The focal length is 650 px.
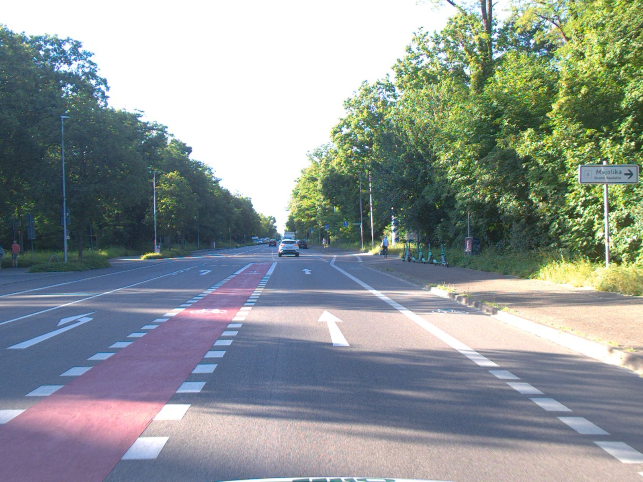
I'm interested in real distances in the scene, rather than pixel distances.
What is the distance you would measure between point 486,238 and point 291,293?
49.6 ft

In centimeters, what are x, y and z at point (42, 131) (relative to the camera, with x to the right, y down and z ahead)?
(-1923, -721, 4436)

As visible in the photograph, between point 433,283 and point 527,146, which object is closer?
point 433,283

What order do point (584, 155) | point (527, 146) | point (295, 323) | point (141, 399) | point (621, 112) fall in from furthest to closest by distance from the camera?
point (621, 112), point (527, 146), point (584, 155), point (295, 323), point (141, 399)

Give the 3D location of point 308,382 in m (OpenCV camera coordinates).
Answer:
(-0.14, 1.46, 7.01)

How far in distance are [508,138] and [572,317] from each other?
13.7 meters

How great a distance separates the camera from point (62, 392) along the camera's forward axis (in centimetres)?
661

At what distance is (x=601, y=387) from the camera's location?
7.06m

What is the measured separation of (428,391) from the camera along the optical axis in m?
6.73

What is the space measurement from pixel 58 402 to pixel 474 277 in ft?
60.4

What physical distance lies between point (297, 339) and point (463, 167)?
65.0 feet

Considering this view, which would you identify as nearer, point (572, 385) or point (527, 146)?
point (572, 385)

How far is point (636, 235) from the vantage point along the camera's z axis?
63.0ft

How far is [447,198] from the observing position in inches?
1319

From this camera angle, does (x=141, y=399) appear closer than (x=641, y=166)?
Yes

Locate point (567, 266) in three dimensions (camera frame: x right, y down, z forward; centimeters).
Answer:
(722, 72, 1918)

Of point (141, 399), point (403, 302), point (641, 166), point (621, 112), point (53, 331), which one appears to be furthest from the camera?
point (621, 112)

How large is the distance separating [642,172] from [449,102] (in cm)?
1972

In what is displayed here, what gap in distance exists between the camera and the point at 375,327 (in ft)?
38.3

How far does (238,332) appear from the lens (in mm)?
10741

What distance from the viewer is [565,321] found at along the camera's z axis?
11487 millimetres

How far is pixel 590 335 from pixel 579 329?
56 centimetres

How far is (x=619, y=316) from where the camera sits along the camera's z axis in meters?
11.6
